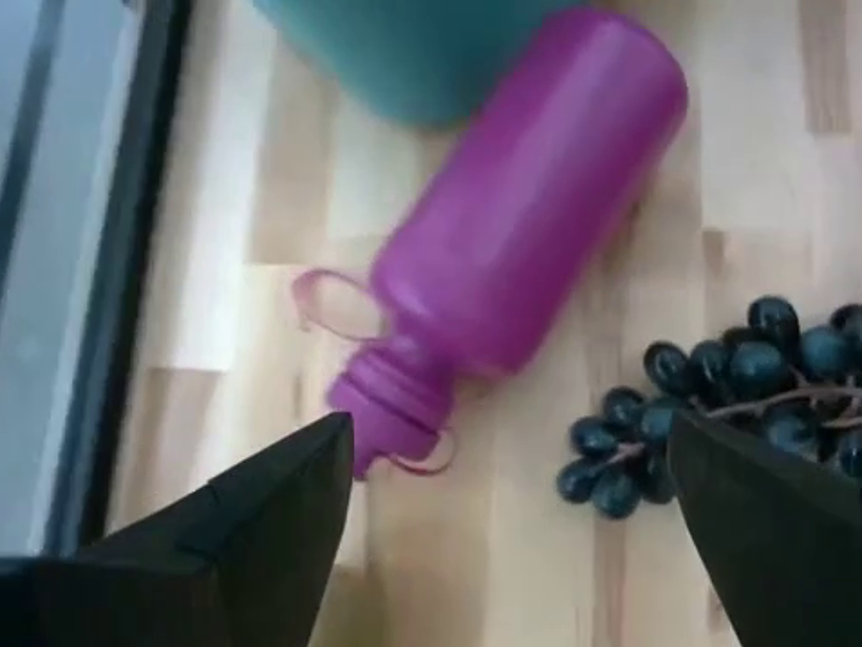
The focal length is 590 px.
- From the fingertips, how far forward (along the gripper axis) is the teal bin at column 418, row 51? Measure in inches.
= 6.0
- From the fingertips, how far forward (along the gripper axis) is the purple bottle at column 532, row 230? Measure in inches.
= 4.1
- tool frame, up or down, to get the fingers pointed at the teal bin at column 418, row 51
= up
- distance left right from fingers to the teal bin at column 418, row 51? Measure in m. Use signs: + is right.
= -0.027
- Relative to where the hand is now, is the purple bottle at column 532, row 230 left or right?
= right
